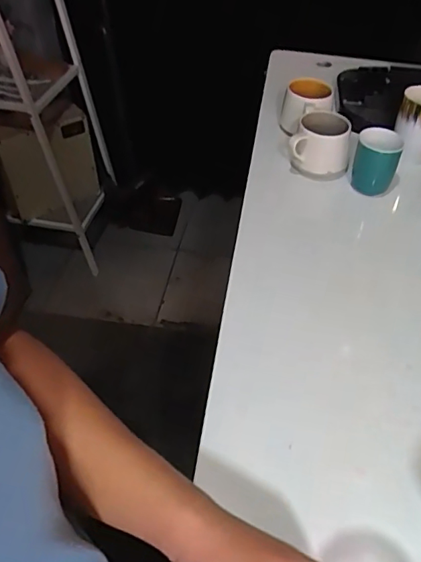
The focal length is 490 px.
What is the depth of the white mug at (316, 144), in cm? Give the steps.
Edges: (320, 110), (320, 179)
True size: about 10.6 cm
Size in the image = 179 - 110 = 69 px
Depth = focal length * true size / size in the image = 490 * 10.6 / 69 = 75.3 cm
